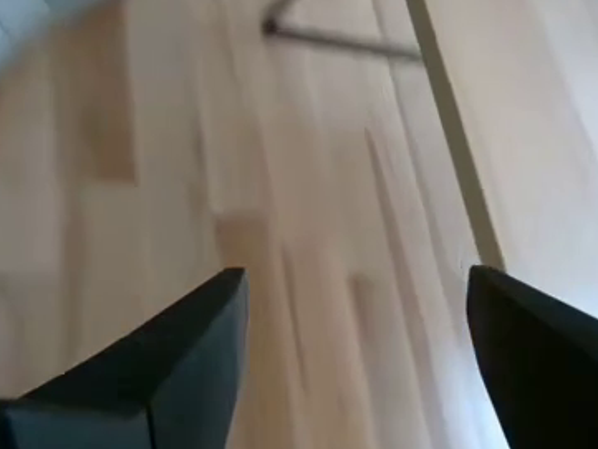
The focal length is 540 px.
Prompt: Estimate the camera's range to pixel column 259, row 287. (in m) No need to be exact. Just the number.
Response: 0.33

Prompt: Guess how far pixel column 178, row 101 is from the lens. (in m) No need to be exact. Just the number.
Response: 0.34

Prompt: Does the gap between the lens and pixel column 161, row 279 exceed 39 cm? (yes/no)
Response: no

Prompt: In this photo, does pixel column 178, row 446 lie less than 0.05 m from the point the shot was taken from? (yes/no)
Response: no

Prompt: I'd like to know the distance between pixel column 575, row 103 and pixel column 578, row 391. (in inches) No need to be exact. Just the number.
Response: 11

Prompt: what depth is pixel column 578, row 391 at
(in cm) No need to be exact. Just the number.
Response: 7

